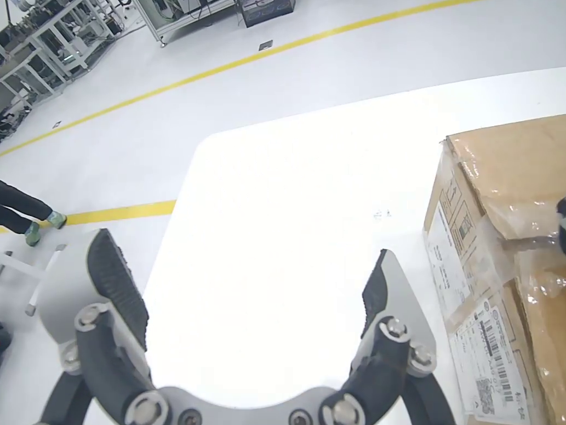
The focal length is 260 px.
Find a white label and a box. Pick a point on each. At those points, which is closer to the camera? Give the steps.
White label: at (490, 383), depth ≈ 19.8 cm
Box: at (524, 312), depth ≈ 15.7 cm
Comparison: 15.7 < 19.8
Closer: box
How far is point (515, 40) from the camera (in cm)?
118.4
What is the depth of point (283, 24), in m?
2.12
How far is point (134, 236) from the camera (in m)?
1.49
